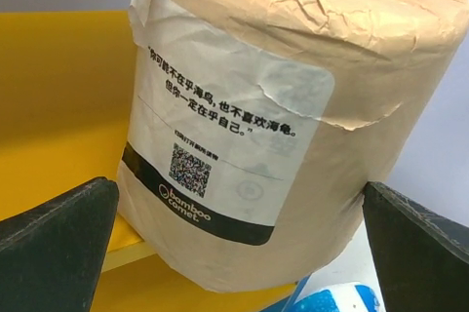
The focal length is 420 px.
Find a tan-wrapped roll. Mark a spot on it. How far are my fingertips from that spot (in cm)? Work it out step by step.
Where the fingertips would meet: at (237, 188), depth ~ 14.9 cm
Tan-wrapped roll: at (293, 57), depth ~ 9.6 cm
Forward = object depth - fingertip depth = 9.6 - 14.9 = -5.3 cm
Right of the fingertips ~ 1.4 cm
Down from the fingertips ~ -3.6 cm
Distance = sqrt(forward**2 + right**2 + down**2) = sqrt((-5.3)**2 + 1.4**2 + (-3.6)**2) = 6.6 cm
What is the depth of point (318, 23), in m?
0.093
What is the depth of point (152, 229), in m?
0.149
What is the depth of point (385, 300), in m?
0.123
